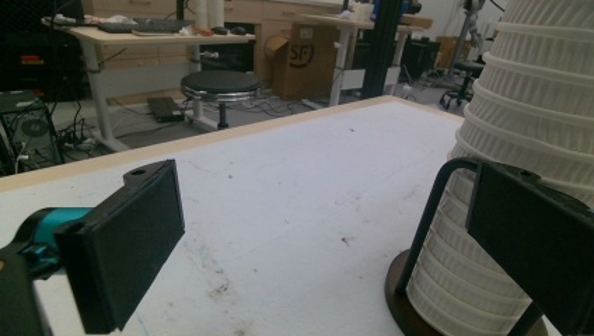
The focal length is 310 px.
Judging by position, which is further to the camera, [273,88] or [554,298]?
[273,88]

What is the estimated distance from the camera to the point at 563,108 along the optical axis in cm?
12.5

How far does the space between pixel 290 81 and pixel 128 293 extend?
9.172ft

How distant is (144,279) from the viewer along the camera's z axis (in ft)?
0.232

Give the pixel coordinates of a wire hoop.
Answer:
[430, 216]

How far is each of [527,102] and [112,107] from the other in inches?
102.94

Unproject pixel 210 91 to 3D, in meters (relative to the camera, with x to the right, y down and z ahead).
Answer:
(-0.319, -0.280, 1.120)

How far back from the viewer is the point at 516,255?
3.23 inches

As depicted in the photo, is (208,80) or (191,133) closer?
(208,80)

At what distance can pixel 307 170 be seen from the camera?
396 mm

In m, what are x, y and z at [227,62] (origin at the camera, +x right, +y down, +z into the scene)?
(-0.636, -0.964, 2.773)

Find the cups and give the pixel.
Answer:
(519, 161)

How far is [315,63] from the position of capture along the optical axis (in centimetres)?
273.4

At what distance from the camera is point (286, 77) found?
8.907 ft

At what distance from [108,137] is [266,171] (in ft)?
5.322

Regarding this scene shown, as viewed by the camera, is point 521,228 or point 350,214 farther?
point 350,214

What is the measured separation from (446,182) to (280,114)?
7.709 ft

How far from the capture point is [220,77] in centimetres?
124.7

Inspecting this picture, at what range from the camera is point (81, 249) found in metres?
0.053
